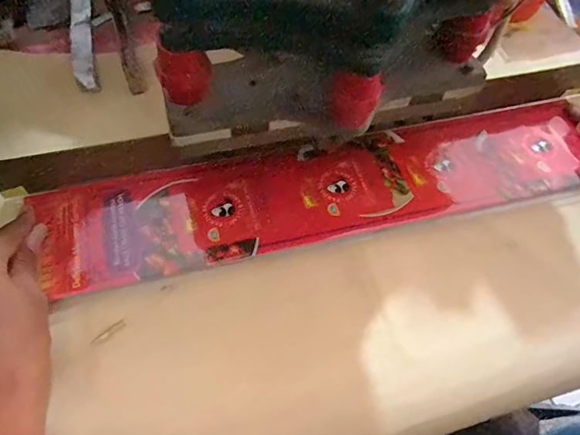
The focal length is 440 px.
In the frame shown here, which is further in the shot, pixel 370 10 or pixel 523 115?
pixel 523 115

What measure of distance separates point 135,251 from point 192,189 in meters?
0.07

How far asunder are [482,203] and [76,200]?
362 millimetres

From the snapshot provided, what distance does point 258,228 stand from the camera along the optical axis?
37.4cm

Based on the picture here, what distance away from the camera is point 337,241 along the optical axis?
1.236ft

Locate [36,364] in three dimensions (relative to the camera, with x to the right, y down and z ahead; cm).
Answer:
(-16.9, 9.8, 28.3)

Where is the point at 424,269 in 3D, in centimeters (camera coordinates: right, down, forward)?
(11.4, 4.4, 37.7)

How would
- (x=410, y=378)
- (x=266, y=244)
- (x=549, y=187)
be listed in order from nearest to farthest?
1. (x=410, y=378)
2. (x=266, y=244)
3. (x=549, y=187)

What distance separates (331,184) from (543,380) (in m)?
0.23

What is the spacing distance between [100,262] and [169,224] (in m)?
0.06

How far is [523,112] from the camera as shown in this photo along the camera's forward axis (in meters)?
0.45

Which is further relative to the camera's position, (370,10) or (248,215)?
(248,215)

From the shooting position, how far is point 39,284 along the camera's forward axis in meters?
0.32

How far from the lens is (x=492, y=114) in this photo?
1.472 feet

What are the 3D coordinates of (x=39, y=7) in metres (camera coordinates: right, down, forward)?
(-0.289, -0.243, 0.490)

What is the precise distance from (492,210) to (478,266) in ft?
0.18

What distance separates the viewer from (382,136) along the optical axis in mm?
430

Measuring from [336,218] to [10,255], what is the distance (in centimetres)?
25.9

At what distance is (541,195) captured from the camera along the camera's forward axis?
41.3cm

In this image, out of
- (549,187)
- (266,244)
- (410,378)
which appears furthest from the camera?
(549,187)

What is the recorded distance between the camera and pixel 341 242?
0.38 meters

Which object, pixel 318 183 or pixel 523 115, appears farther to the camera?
pixel 523 115

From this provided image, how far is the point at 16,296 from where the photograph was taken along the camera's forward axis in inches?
11.32
